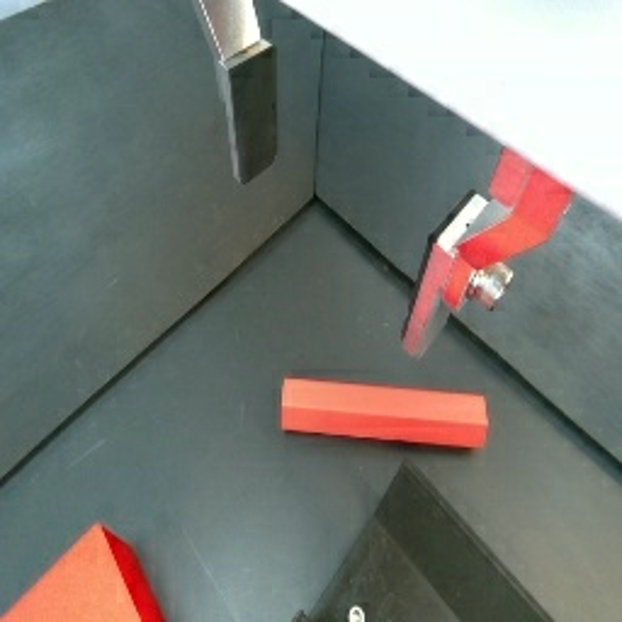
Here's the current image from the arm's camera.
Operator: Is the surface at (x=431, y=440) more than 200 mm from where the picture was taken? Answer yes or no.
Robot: Yes.
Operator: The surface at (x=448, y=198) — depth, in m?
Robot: Its depth is about 0.339 m.
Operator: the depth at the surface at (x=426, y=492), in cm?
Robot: I'd say 24.5 cm.
